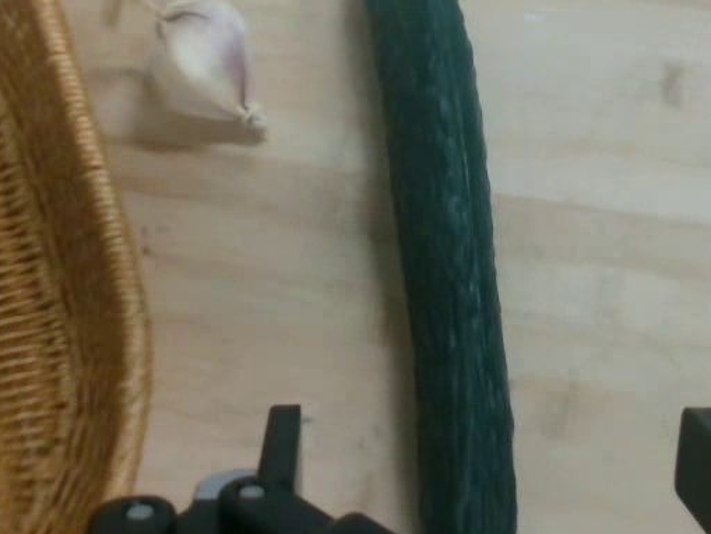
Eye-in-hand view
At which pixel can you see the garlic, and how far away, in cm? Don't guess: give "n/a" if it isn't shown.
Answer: (x=199, y=63), 33.3 centimetres
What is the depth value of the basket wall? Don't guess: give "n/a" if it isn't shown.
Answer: About 33.7 centimetres from the camera.
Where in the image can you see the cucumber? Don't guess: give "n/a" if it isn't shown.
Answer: (x=449, y=252)
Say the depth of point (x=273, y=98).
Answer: Roughly 36.7 centimetres.
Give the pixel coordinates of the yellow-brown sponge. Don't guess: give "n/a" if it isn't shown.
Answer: n/a
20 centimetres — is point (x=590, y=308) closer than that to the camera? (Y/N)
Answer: N
